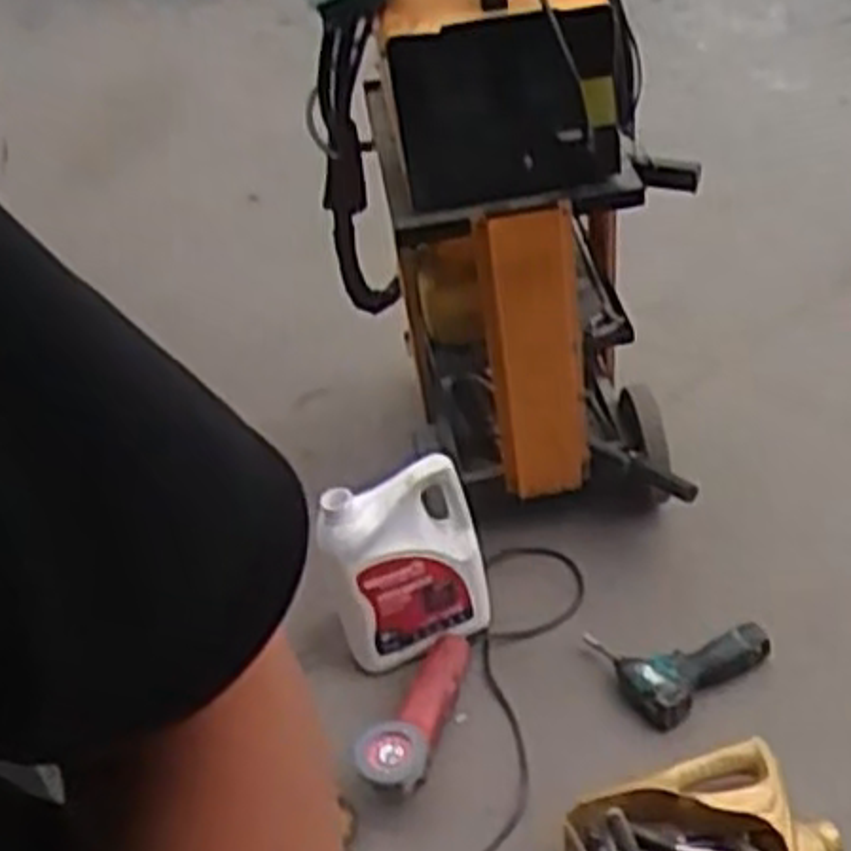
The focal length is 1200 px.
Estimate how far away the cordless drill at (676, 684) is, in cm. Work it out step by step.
Endpoints: (585, 645), (766, 631)
True span: about 24.9 cm
Apparent span = sqrt((766 - 585)^2 + (645 - 631)^2) = 182 px
Distance from the camera = focal length * true span / apparent span = 1200 * 24.9 / 182 = 164.2 cm
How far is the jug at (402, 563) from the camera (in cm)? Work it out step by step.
Endpoints: (331, 488), (388, 672)
True span: about 26.7 cm
Apparent span = sqrt((388 - 331)^2 + (672 - 488)^2) = 193 px
Distance from the camera = focal length * true span / apparent span = 1200 * 26.7 / 193 = 166.0 cm
